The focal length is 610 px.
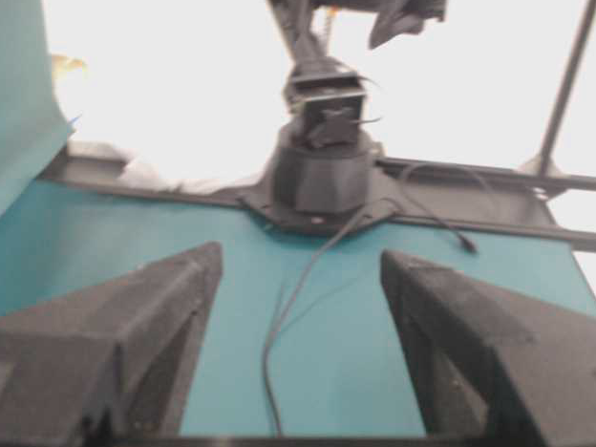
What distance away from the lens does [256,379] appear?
1.668 ft

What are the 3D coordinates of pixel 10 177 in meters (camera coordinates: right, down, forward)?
(-0.366, -0.059, 0.766)

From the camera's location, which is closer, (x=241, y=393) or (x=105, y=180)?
(x=241, y=393)

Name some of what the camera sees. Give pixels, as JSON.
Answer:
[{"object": "cable", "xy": [268, 351]}]

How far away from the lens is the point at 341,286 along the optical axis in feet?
2.077

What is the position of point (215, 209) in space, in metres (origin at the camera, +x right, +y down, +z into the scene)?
(-0.105, -0.018, 0.770)

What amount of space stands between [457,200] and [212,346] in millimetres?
466

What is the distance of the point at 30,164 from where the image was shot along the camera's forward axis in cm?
80.6

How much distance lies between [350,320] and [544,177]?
517 millimetres

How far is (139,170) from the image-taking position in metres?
0.834

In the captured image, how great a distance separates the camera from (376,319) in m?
0.586

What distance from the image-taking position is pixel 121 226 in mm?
724

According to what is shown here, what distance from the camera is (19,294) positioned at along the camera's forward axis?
60.3 centimetres

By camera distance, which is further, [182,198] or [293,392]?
[182,198]

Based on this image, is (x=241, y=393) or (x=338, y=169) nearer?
(x=241, y=393)

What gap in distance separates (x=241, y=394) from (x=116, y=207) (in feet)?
1.193

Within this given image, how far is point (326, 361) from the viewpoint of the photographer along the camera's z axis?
1.730 feet

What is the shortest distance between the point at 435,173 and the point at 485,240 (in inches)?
8.09
